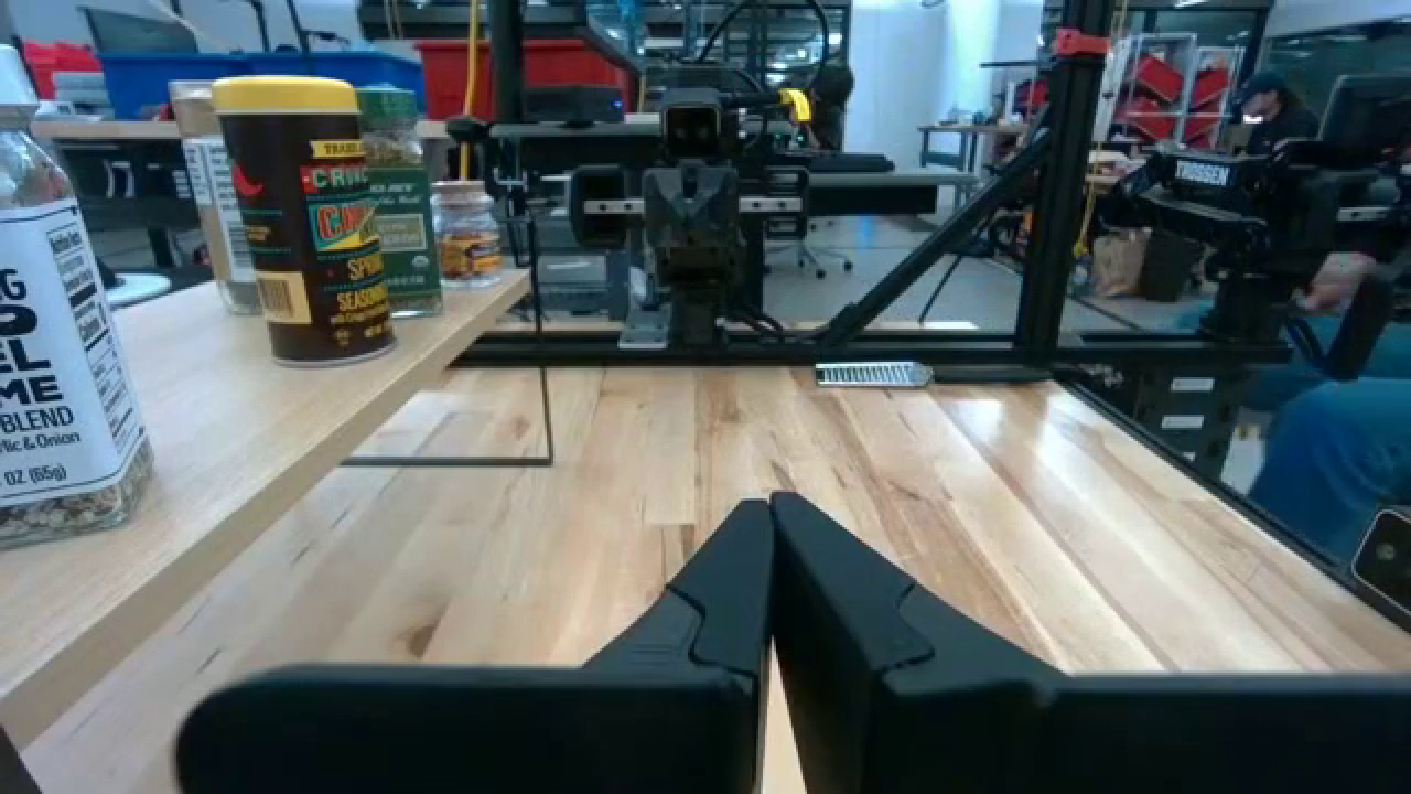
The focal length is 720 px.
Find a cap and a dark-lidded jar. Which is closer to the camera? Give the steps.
Cap: pixel (243, 95), depth ≈ 26.2 cm
Dark-lidded jar: pixel (400, 184), depth ≈ 35.4 cm
Compare the depths: 26.2 < 35.4
Closer: cap
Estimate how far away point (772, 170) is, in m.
0.59
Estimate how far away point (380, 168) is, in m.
0.35
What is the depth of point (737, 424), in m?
0.61
